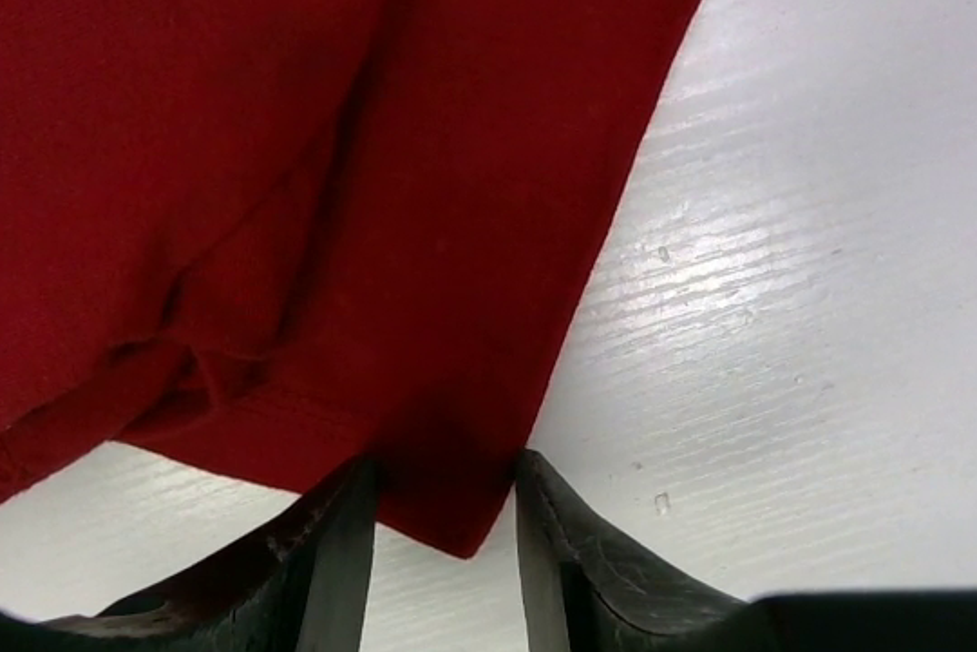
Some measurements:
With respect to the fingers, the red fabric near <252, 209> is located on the left.
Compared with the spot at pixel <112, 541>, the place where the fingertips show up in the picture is higher.
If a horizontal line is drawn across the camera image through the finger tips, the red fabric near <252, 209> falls above it.
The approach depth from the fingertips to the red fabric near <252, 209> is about 0.5 in.
